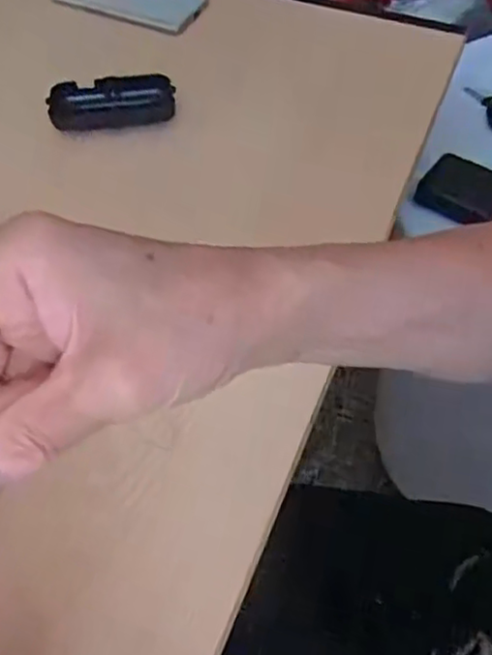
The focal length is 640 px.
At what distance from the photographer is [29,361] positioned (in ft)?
0.760

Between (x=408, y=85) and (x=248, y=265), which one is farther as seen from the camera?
(x=408, y=85)

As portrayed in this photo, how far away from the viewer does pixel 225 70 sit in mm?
722

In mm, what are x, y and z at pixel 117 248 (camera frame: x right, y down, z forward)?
(-42, -26, 208)

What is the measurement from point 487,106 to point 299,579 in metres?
0.583

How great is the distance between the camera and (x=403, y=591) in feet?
1.617

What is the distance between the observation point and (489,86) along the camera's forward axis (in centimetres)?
80.4

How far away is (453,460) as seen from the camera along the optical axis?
81.0cm

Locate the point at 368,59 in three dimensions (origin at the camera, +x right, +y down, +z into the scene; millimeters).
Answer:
(134, -295, 708)

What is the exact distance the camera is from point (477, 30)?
124.4 cm

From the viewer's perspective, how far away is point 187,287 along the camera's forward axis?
0.207 m

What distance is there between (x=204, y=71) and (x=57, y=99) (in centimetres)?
20.9

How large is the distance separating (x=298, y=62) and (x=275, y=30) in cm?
4.2

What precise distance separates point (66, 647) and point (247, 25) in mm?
623

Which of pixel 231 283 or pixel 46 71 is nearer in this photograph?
pixel 231 283

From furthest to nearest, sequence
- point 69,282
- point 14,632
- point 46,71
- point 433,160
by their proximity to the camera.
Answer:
point 46,71, point 433,160, point 14,632, point 69,282

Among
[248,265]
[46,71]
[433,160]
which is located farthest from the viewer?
[46,71]

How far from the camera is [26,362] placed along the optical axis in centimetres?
23.1

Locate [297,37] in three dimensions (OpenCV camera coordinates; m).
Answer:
(0.056, -0.316, 0.700)

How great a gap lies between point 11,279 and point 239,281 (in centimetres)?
7.3

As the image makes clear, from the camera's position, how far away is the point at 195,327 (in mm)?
203

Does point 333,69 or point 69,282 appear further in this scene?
point 333,69
